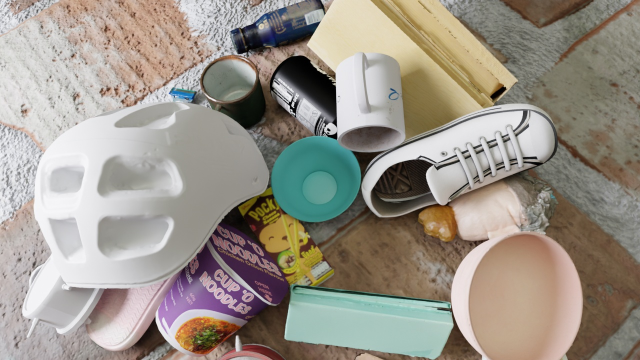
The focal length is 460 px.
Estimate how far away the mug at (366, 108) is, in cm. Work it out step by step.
Edges: (370, 52), (370, 152)
Physical size across the view ≈ 12.3 cm
Size in pixels = 152 - 52 = 100 px
Depth = focal length * physical size / size in pixels = 460 * 12.3 / 100 = 56.6 cm
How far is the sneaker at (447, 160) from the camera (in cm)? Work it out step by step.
Edges: (363, 198), (551, 119)
Physical size across the view ≈ 24.8 cm
Size in pixels = sqrt((551 - 363)^2 + (198 - 119)^2) = 204 px
Depth = focal length * physical size / size in pixels = 460 * 24.8 / 204 = 55.9 cm
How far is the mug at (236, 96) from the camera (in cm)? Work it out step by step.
Edges: (243, 56), (244, 128)
Physical size across the view ≈ 10.6 cm
Size in pixels = sqrt((244 - 243)^2 + (128 - 56)^2) = 72 px
Depth = focal length * physical size / size in pixels = 460 * 10.6 / 72 = 67.7 cm
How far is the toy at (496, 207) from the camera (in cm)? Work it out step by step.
Edges: (417, 216), (557, 201)
Physical size across the view ≈ 18.1 cm
Size in pixels = sqrt((557 - 417)^2 + (216 - 201)^2) = 141 px
Depth = focal length * physical size / size in pixels = 460 * 18.1 / 141 = 59.0 cm
